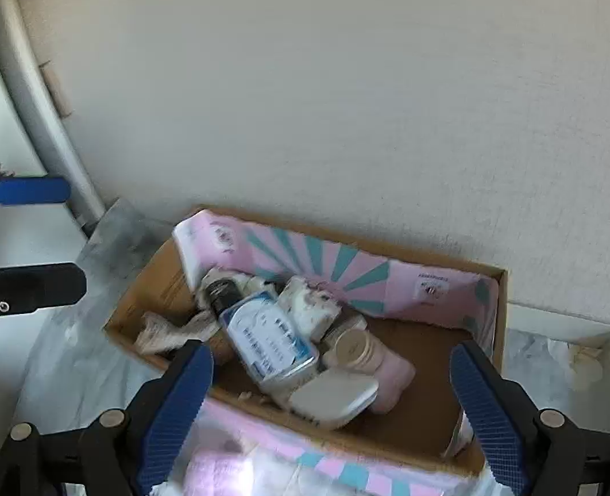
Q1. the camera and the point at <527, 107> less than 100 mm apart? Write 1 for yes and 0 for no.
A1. 0

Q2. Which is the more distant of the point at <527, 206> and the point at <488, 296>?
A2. The point at <488, 296>

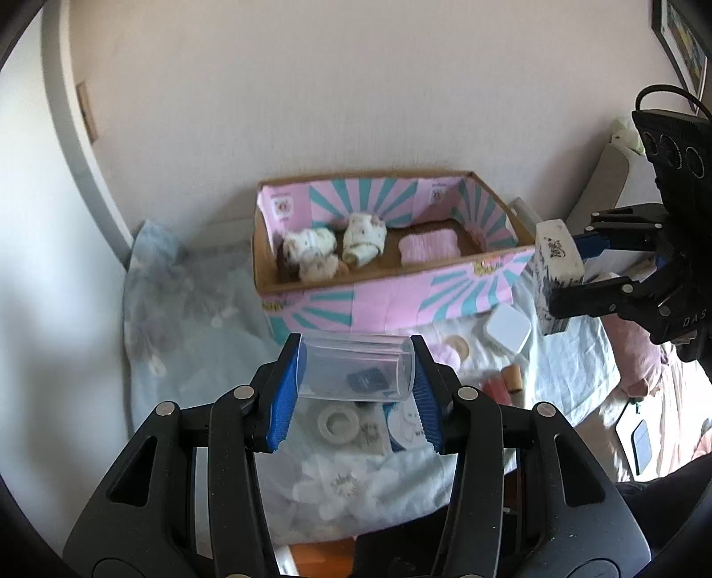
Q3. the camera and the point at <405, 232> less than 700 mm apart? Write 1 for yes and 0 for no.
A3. 1

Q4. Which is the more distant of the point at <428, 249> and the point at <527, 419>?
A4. The point at <428, 249>

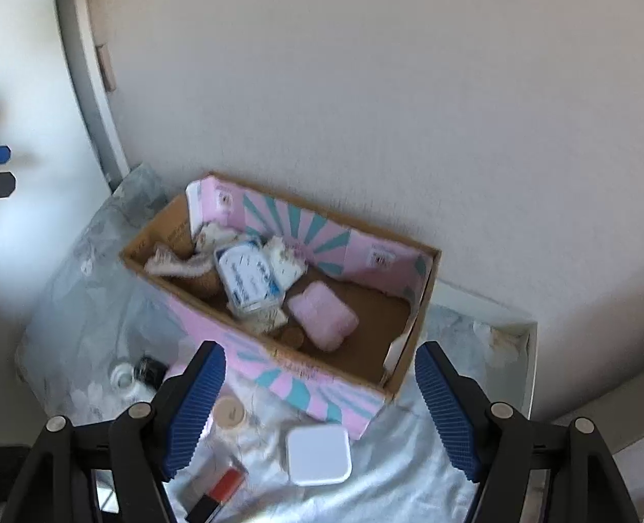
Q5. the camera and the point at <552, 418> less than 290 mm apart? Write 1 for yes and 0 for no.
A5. 0

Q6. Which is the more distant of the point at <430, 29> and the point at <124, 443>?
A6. The point at <430, 29>

